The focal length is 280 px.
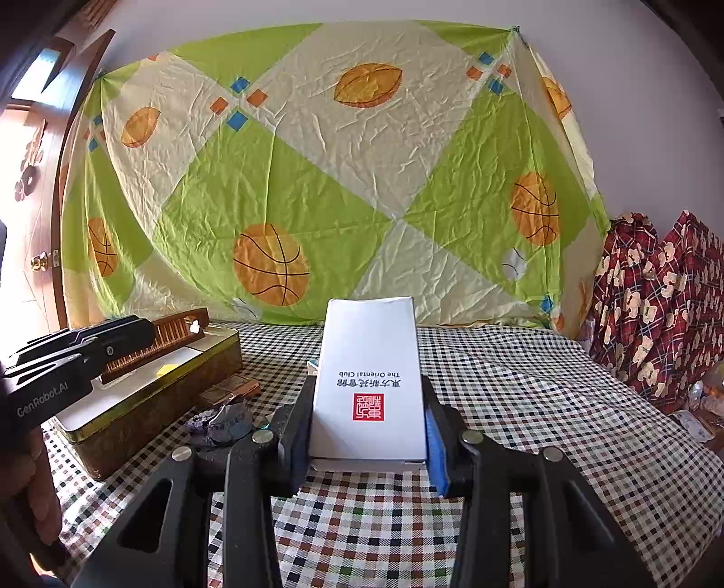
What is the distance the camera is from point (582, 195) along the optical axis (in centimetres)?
48.6

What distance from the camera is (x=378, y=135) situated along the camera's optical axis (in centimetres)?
45.0

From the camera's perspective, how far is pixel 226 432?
0.654 feet

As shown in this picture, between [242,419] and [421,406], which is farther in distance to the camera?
[242,419]

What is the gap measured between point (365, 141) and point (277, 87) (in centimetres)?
23.4

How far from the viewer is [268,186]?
463mm

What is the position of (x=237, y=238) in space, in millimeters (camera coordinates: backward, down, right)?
(-485, -142, -247)

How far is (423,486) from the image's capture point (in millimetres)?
177

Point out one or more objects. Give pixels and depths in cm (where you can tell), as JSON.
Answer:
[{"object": "crumpled dark wrapper", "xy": [224, 423], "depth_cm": 19.9}, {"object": "brown flat packet", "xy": [231, 389]}, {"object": "red seal", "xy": [368, 407], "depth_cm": 9.5}, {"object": "tin", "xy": [150, 403], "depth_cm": 19.4}]

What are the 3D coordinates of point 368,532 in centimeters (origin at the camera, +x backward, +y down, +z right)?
(-13.7, 14.2, 0.2)

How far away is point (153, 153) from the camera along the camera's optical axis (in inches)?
16.56

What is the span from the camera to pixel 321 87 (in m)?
0.420

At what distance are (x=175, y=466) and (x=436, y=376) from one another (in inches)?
13.32

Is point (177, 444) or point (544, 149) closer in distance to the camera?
point (177, 444)

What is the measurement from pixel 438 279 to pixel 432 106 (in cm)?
36.0

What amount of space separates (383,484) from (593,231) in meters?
0.742

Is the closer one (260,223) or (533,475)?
(533,475)

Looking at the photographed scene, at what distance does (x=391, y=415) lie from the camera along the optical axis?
93 mm
